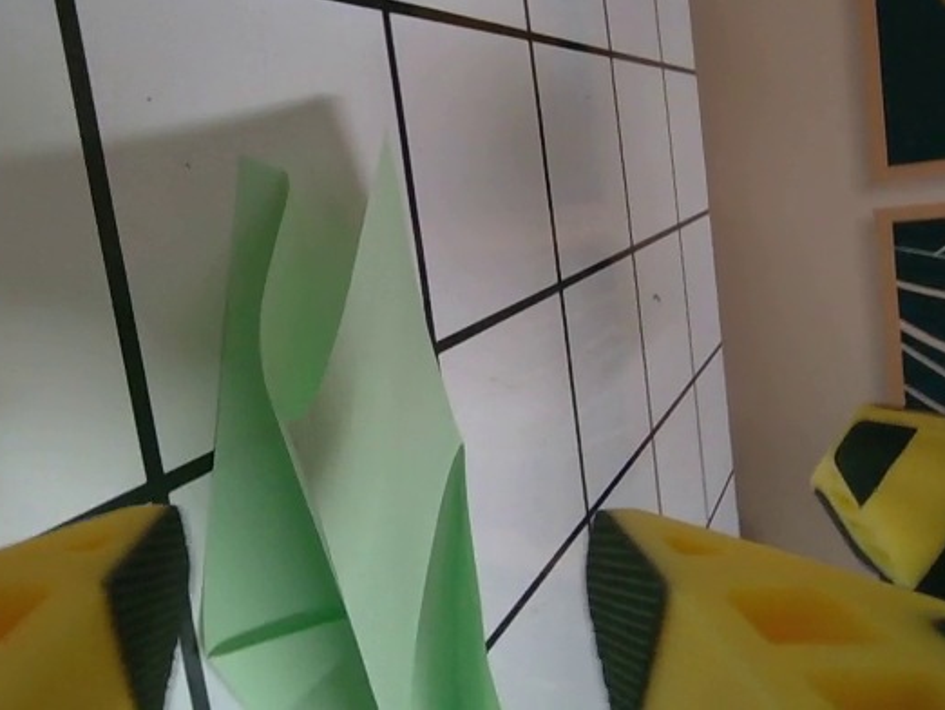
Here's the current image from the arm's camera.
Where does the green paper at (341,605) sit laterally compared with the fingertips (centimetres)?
1.0cm left
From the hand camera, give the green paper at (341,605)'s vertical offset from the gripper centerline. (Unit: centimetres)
7.6cm down
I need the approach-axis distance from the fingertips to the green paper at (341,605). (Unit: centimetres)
5.2cm
